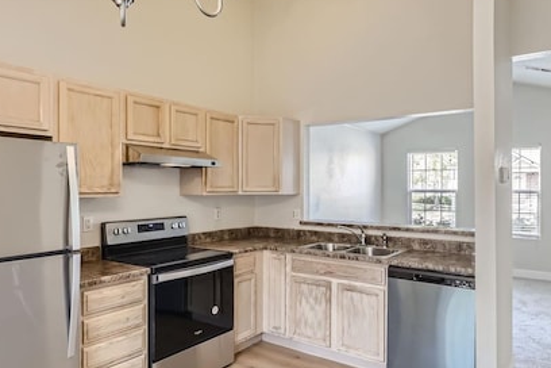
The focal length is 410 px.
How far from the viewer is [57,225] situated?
216 centimetres

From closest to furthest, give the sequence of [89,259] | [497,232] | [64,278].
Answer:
[64,278], [497,232], [89,259]

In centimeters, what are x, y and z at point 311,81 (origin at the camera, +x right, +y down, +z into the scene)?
(36, -103, 415)

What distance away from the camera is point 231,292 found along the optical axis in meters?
3.44

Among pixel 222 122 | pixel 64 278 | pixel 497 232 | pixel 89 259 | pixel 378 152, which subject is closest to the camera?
pixel 64 278

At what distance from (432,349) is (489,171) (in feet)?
4.32

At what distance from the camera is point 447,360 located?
2.83 metres

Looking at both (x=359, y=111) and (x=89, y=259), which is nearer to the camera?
(x=89, y=259)

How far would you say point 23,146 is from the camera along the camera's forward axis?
2.04 metres

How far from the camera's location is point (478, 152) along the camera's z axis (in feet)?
8.60

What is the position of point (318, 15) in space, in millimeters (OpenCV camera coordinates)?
(425, -1667, 4072)

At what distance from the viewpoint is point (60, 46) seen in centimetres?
305

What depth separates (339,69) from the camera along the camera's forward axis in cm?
394

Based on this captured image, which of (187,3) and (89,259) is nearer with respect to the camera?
(89,259)

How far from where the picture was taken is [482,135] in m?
2.60

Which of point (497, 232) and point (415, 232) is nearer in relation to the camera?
point (497, 232)

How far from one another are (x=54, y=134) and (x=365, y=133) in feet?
13.1

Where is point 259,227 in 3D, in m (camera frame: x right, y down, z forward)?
(-0.16, 0.48, 4.53)

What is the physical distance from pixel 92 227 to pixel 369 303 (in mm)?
2179

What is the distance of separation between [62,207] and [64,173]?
0.17 m

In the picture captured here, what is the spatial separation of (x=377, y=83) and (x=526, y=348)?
9.07 feet

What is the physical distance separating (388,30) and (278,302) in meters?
2.61

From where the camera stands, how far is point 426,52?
3398mm
